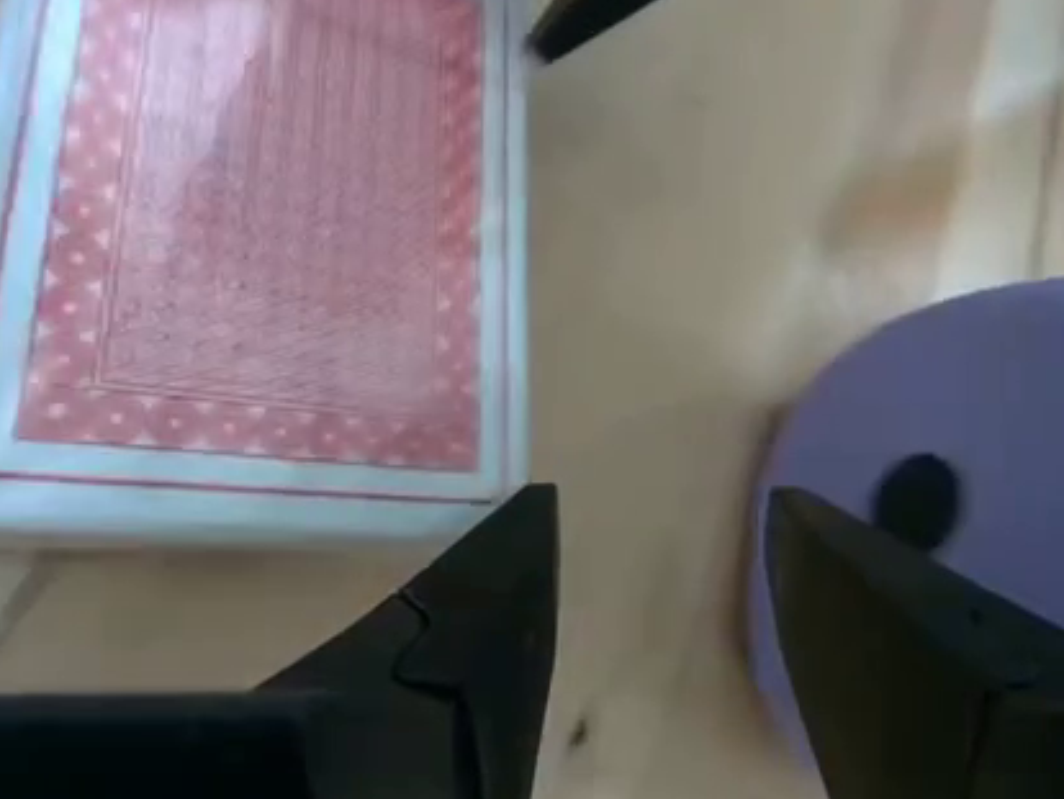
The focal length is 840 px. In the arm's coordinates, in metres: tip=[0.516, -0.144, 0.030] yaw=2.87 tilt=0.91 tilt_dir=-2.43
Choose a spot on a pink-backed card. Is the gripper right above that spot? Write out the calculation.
Pink-backed card: at (230, 371)
Spot straight below the gripper: (552, 557)
Gap right in the picture ≈ -0.055 m
Gap up in the picture ≈ 0.014 m
Picture right, in the arm's axes = (cos(yaw), sin(yaw)) = (cos(2.87), sin(2.87)) = (-0.963, 0.268)
Picture up, in the arm's axes = (-sin(yaw), cos(yaw)) = (-0.268, -0.963)
Move = gap right · picture right + gap up · picture up = -0.055 · (-0.963, 0.268) + 0.014 · (-0.268, -0.963) = (0.049, -0.028) m
New position = tip + move = (0.516, -0.144) + (0.049, -0.028) = (0.565, -0.172) m
Distance to move = √(0.049² + (-0.028)²) = 0.056 m
Lined up (within 0.02 m)? 0.056 ≥ 0.02, so no
